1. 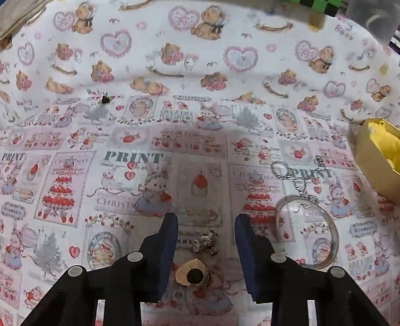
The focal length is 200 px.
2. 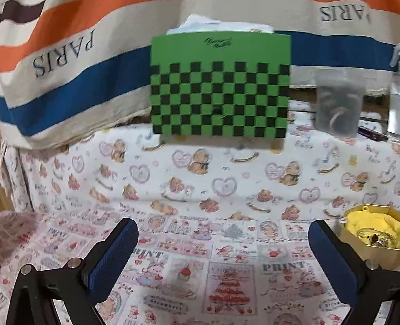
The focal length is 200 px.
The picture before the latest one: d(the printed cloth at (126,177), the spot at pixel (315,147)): 20cm
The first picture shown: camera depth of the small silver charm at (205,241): 14cm
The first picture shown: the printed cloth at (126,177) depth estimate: 16cm
